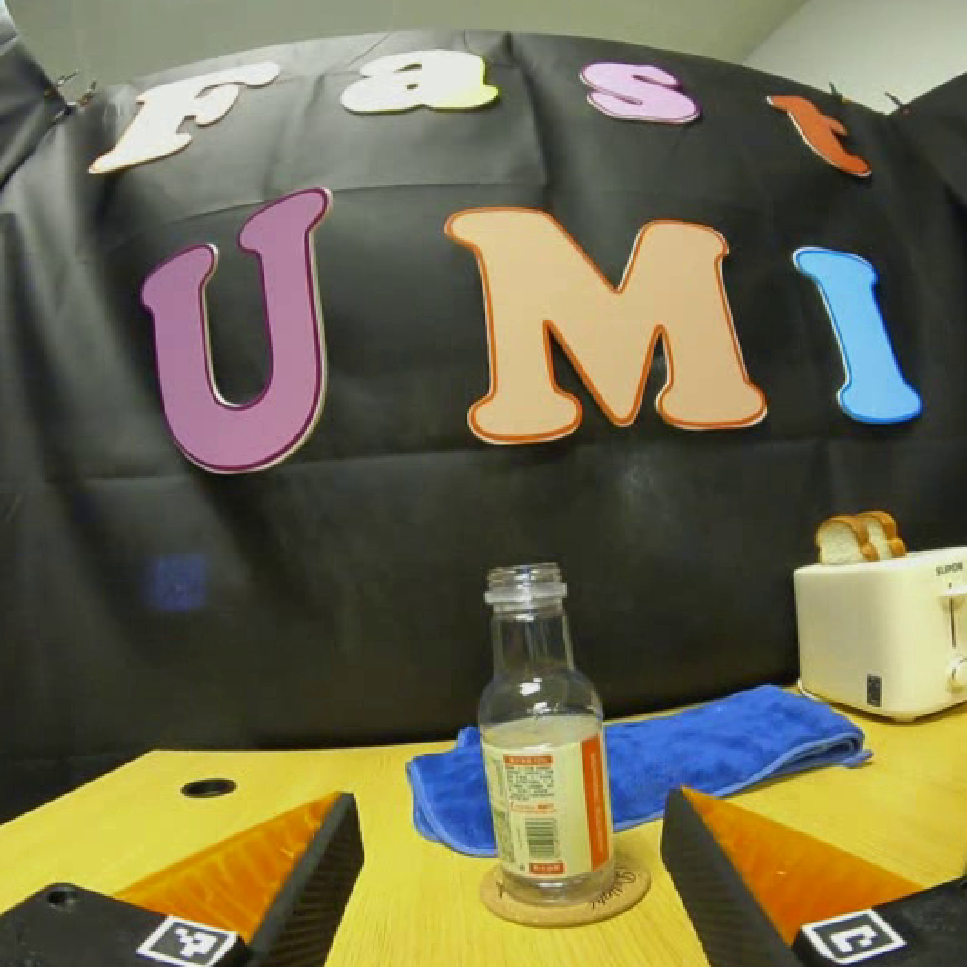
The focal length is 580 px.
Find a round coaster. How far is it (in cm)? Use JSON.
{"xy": [553, 917], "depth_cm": 23.2}
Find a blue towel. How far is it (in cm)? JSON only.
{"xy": [755, 735], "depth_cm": 40.3}
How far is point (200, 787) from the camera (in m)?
0.43
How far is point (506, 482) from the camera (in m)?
0.56
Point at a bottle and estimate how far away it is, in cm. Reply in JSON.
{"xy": [537, 707], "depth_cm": 24.1}
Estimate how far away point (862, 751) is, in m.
0.35
